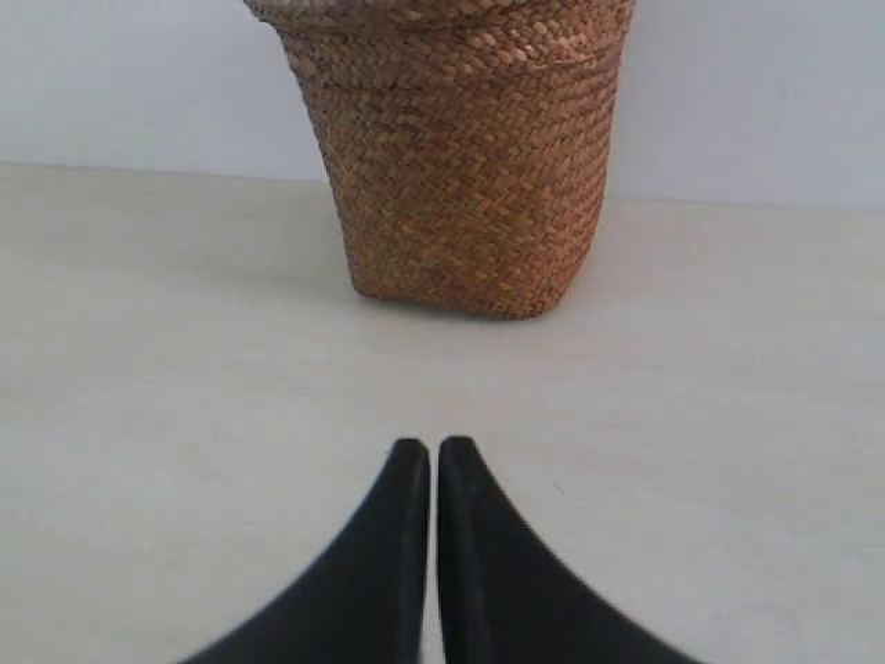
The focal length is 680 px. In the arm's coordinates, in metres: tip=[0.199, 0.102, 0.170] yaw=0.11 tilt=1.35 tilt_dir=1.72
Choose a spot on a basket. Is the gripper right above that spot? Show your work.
Basket: pixel (465, 166)
Where the gripper would land: below the image
Gap right in the image ~ 0.009 m
Gap up in the image ~ 0.301 m
Image right, in the arm's axes = (cos(yaw), sin(yaw)) = (cos(0.11), sin(0.11)) = (0.994, 0.110)
Image up, in the arm's axes = (-sin(yaw), cos(yaw)) = (-0.110, 0.994)
Move = gap right * image right + gap up * image up = 0.009 * (0.994, 0.110) + 0.301 * (-0.110, 0.994) = (-0.024, 0.300) m
Goal = tip + move = (0.199, 0.102) + (-0.024, 0.300) = (0.175, 0.402) m
Distance to move = sqrt((-0.024)**2 + 0.300**2) = 0.301 m
Lined up (within 0.02 m)? 0.301 >= 0.02, so no
